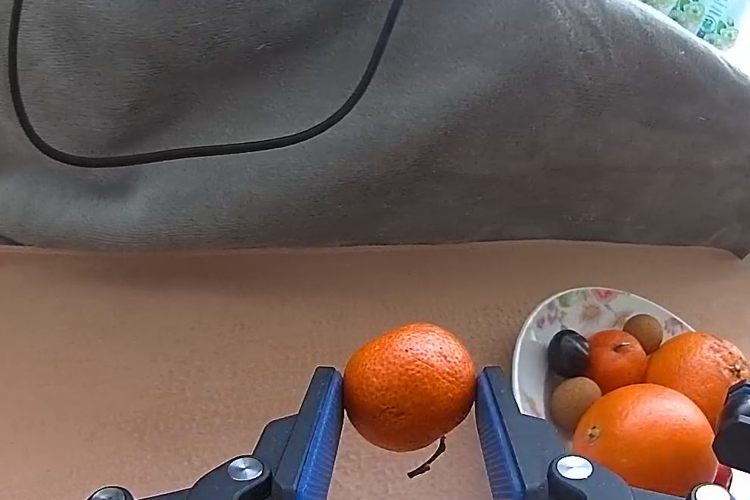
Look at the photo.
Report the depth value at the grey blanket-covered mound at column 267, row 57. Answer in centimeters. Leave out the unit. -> 18.0
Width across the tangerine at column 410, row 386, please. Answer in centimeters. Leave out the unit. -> 3.2
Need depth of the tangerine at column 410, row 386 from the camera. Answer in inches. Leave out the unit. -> 4.4
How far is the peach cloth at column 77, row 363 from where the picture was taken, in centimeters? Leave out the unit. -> 17.4
